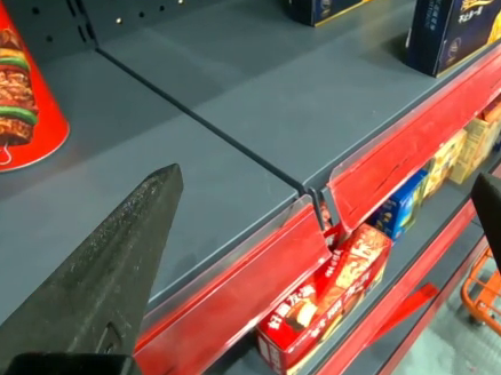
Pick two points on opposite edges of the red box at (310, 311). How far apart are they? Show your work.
Real size ≈ 25.5 cm
Endpoints: (266, 361), (381, 233)
Apparent size = √((381 − 266)² + (361 − 233)²) = 172 px
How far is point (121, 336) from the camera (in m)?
0.087
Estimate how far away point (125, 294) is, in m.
0.088
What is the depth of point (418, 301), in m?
1.023
